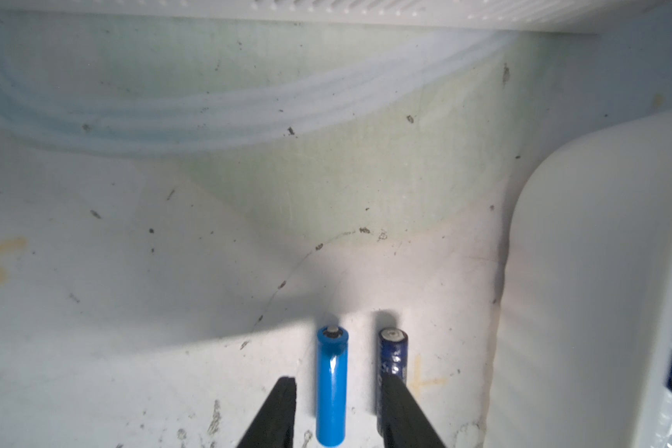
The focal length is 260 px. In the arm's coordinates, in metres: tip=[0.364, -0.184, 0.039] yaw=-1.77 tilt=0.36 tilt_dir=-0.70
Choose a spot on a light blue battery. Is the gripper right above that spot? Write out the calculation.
Light blue battery: at (332, 335)
Where the gripper would land: (333, 352)
Error right in the picture ~ 0.000 m
Error up in the picture ~ 0.004 m
Picture right, in the arm's axes = (cos(yaw), sin(yaw)) = (cos(-1.77), sin(-1.77)) = (-0.198, -0.980)
Picture up, in the arm's axes = (-sin(yaw), cos(yaw)) = (0.980, -0.198)
Move = error right * picture right + error up * picture up = 0.000 * (-0.198, -0.980) + 0.004 * (0.980, -0.198) = (0.004, -0.001) m
Goal = tip + move = (0.364, -0.184) + (0.004, -0.001) = (0.368, -0.185) m
Distance to move = sqrt(0.004**2 + (-0.001)**2) = 0.004 m
Lined up (within 0.02 m)? 0.004 < 0.02, so yes
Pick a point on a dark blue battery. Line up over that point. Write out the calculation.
Dark blue battery: at (391, 337)
Where the gripper would land: (333, 352)
Error right in the picture ~ 0.026 m
Error up in the picture ~ 0.002 m
Picture right, in the arm's axes = (cos(yaw), sin(yaw)) = (cos(-1.77), sin(-1.77)) = (-0.198, -0.980)
Picture up, in the arm's axes = (-sin(yaw), cos(yaw)) = (0.980, -0.198)
Move = error right * picture right + error up * picture up = 0.026 * (-0.198, -0.980) + 0.002 * (0.980, -0.198) = (-0.003, -0.026) m
Goal = tip + move = (0.364, -0.184) + (-0.003, -0.026) = (0.361, -0.210) m
Distance to move = sqrt((-0.003)**2 + (-0.026)**2) = 0.026 m
Lined up before the move (within 0.02 m)? 0.026 >= 0.02, so no
